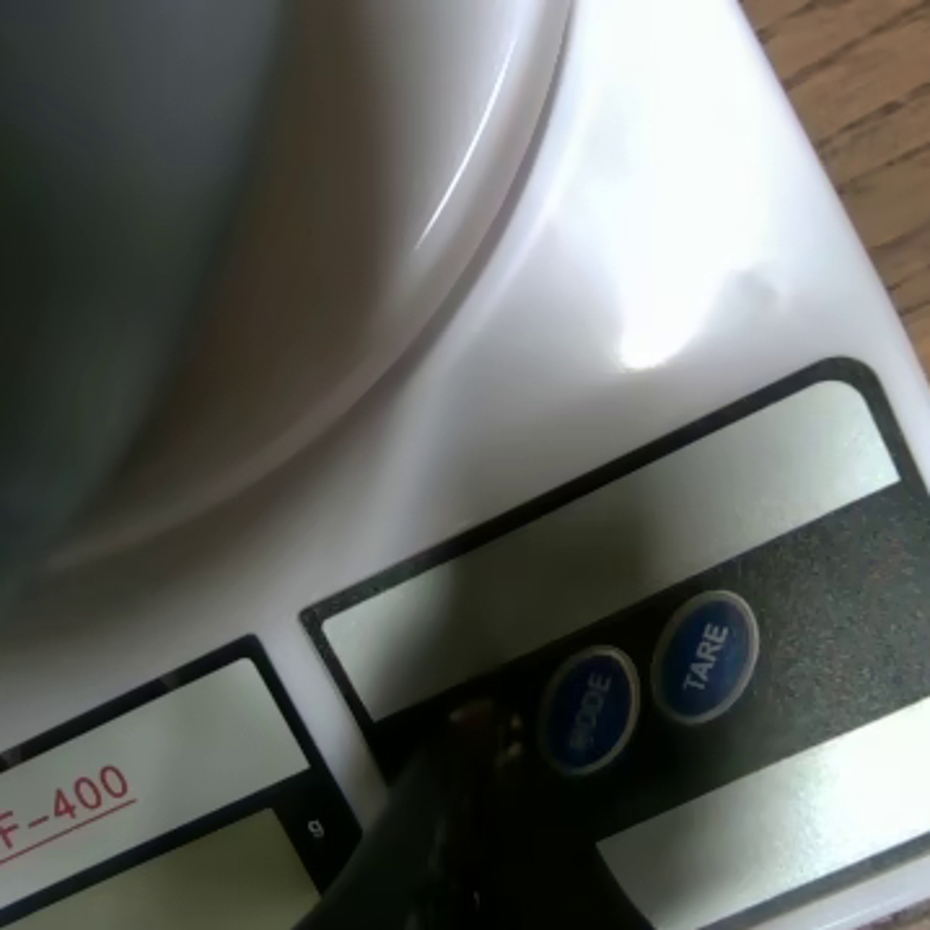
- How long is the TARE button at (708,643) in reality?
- End to end, the TARE button at (708,643) spans about 0.6 inches.
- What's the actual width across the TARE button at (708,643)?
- The true width of the TARE button at (708,643) is 0.4 inches.
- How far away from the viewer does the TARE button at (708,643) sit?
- The z-distance from the camera to the TARE button at (708,643) is 3.7 inches.
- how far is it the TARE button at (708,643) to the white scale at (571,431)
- Going straight from the TARE button at (708,643) to the white scale at (571,431) covers 1.1 inches.
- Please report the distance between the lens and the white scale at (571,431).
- The z-distance from the camera to the white scale at (571,431) is 3.6 inches.
